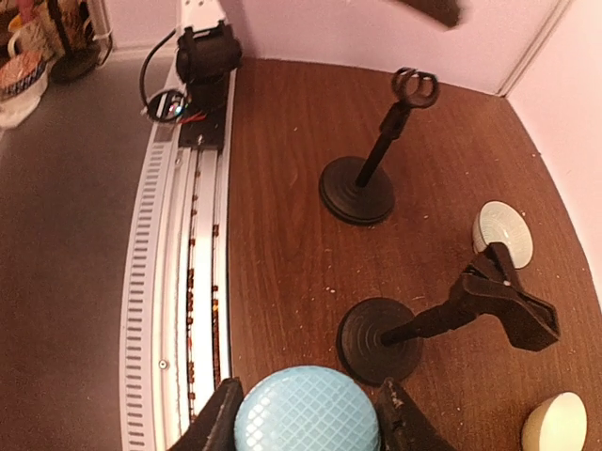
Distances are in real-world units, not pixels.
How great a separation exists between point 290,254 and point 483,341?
298mm

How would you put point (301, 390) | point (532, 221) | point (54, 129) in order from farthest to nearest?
1. point (532, 221)
2. point (54, 129)
3. point (301, 390)

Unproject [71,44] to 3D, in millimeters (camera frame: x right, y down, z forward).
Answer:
(-503, -385, 482)

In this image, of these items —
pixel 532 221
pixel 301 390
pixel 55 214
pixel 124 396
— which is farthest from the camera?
pixel 532 221

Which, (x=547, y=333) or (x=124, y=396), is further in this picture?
(x=124, y=396)

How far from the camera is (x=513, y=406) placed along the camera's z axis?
0.339 m

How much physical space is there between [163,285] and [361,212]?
0.271 meters

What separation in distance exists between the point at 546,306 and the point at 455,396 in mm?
259

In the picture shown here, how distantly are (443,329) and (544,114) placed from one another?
28.69 inches

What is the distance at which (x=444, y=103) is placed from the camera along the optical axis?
24.48 inches

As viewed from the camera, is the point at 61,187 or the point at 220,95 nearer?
the point at 61,187

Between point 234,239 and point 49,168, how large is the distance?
1.089 feet

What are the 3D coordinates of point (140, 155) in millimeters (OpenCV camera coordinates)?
(-245, -101, 424)

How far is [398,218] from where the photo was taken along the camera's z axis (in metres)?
0.452

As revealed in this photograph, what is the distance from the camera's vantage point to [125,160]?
416mm

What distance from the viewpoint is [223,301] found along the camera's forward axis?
35.4 centimetres

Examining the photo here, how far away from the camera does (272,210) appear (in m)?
0.422

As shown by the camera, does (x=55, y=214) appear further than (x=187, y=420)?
Yes

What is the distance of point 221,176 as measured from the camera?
43.4cm

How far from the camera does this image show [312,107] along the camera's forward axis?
0.533 metres

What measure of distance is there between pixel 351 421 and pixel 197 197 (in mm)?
393

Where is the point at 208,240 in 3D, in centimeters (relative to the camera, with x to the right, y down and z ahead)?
(-12.1, 2.1, 38.7)

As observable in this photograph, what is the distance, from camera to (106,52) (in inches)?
20.39
